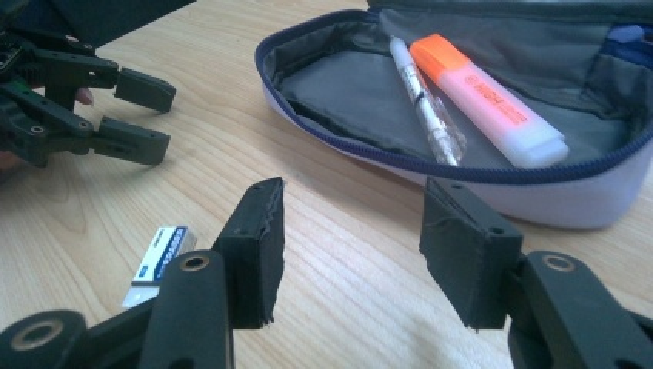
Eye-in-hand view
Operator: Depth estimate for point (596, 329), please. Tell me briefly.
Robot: Estimated at 51 mm.
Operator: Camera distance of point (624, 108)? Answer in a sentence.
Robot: I'd estimate 174 mm.
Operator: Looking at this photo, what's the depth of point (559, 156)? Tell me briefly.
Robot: 154 mm from the camera.
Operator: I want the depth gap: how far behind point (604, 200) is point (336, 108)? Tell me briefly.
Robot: Close to 89 mm.
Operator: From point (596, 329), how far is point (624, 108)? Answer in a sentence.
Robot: They're about 179 mm apart.
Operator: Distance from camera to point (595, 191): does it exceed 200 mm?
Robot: No.
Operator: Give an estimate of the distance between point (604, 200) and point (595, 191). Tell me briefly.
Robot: Best guess: 9 mm.
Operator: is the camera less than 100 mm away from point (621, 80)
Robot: No.
